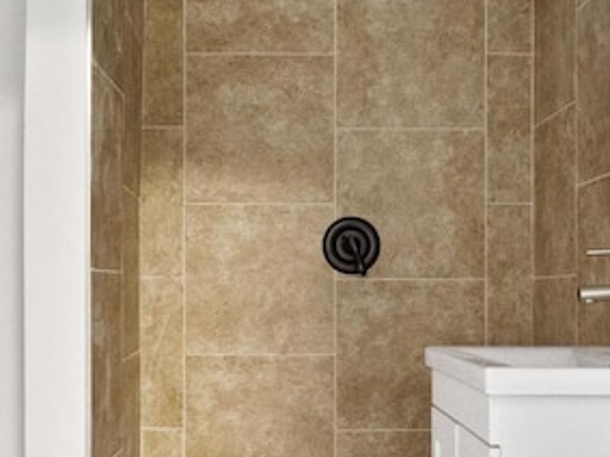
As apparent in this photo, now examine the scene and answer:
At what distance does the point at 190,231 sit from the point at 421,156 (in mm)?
703

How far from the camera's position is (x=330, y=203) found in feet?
11.1

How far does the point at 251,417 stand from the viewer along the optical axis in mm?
3364

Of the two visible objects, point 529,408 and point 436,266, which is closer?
point 529,408

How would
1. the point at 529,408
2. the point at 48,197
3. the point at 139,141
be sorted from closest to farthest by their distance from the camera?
the point at 529,408 → the point at 48,197 → the point at 139,141

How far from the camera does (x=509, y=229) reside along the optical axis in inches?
134

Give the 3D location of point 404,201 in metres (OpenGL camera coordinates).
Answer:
(0.29, 0.08, -3.39)

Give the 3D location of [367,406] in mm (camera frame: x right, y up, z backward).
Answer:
(180, -513, -3374)

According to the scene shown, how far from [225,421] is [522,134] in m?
1.20

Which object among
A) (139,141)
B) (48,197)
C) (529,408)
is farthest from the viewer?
(139,141)

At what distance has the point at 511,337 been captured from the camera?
11.1 ft

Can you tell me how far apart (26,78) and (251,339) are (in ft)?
4.23

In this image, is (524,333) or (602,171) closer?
(602,171)

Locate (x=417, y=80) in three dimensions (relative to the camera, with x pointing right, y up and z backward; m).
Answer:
(0.32, 0.43, -3.40)

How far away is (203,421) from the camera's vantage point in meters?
3.36

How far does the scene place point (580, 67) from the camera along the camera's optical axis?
2.89 m

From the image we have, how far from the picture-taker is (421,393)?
3.37m

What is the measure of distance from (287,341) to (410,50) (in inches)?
36.1

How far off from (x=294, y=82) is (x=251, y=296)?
63 cm

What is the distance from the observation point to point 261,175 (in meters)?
3.37

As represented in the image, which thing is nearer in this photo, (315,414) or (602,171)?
(602,171)

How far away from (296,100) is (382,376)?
2.75 feet

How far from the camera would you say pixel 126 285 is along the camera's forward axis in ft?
9.88
